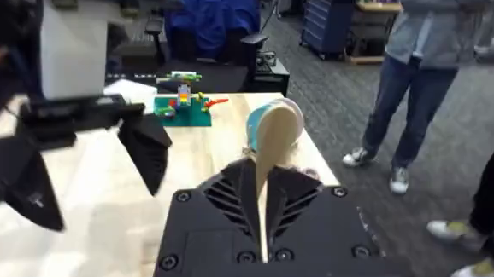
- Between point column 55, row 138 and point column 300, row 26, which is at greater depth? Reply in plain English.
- I think point column 300, row 26.
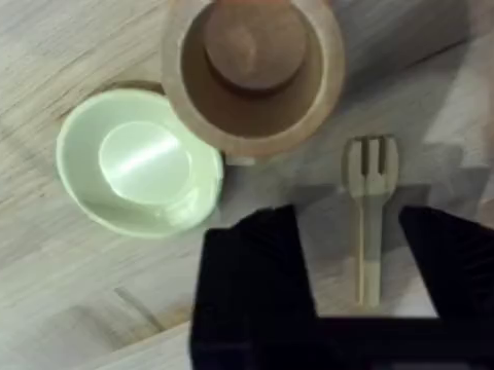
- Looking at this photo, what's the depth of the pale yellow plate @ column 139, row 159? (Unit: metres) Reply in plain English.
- Roughly 0.19 m from the viewpoint.
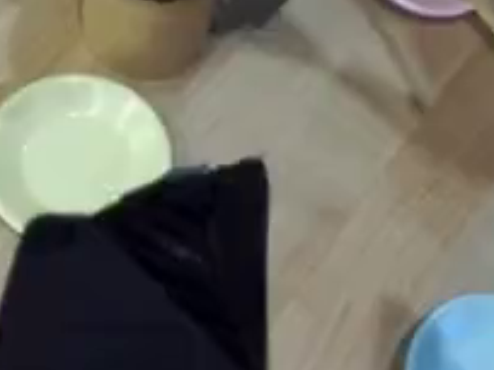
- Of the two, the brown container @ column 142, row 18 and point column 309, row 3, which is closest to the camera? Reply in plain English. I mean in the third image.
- Going with the brown container @ column 142, row 18.
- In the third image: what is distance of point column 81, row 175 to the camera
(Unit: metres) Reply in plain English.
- Looks like 0.38 m.
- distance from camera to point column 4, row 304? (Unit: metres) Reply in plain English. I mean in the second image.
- 0.25 m or so.
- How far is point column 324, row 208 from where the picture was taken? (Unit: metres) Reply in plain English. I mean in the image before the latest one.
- Its depth is about 0.21 m.
